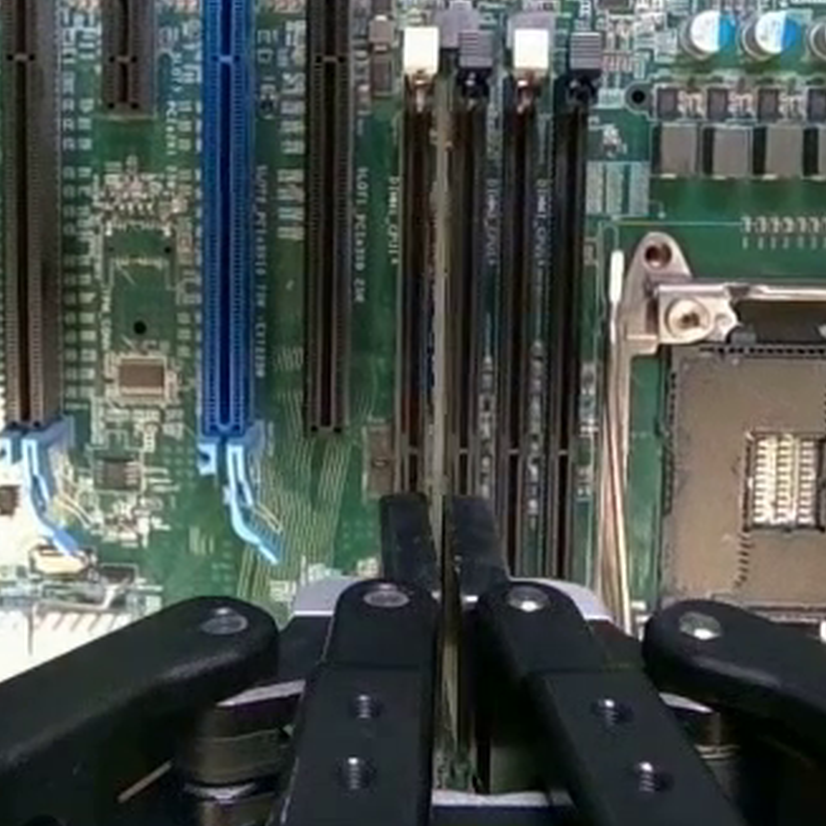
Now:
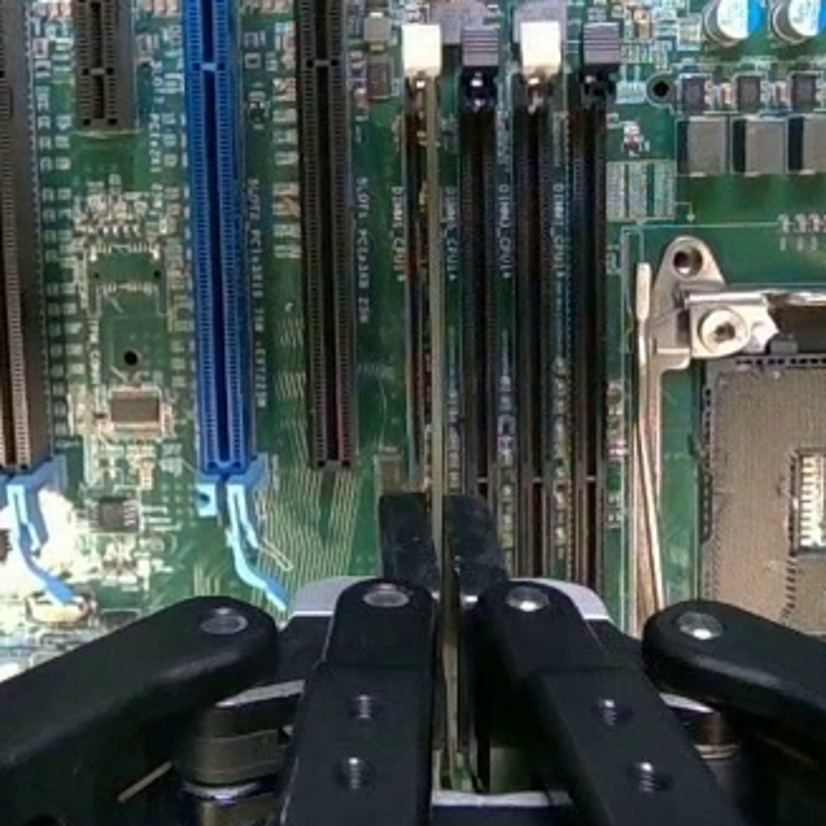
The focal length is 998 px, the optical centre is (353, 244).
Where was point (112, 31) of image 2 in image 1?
[137, 23]
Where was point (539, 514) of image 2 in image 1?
[514, 484]
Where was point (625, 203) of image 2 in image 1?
[602, 200]
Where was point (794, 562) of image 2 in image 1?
[747, 537]
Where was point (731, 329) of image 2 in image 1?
[695, 318]
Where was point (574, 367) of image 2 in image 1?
[551, 349]
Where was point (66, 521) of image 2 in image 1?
[73, 478]
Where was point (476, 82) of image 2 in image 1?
[470, 82]
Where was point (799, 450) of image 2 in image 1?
[755, 433]
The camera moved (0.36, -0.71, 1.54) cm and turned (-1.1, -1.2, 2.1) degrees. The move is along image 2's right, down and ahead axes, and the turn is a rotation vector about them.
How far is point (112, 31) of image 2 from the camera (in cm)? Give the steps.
In image 1: (137, 23)
Lens distortion: small
Without the rotation = (137, 23) rotated by (1.1, 1.2, -2.1) degrees = (150, 12)
Shift in x = 150 - 112 = 38 px
Pixels from centre = 150 - 353 = -203 px
Depth = (focal length * move right - pixels from centre * move ahead) / shift = (998 * 0.36 - (-203) * 1.54) / 38 = (359.28 - (-312.62)) / 38 = 671.9 / 38 = 17.7 cm
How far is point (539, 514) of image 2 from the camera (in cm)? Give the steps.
In image 1: (514, 484)
Lens distortion: small
Without the rotation = (514, 484) rotated by (1.1, 1.2, -2.1) degrees = (543, 458)
Shift in y = 458 - 514 = -56 px
Pixels from centre = 458 - 244 = 214 px
Depth = (focal length * move down - pixels from centre * move ahead) / shift = (998 * (-0.71) - 214 * 1.54) / (-56) = (-708.58 - 329.56) / (-56) = -1038.14 / (-56) = 18.5 cm
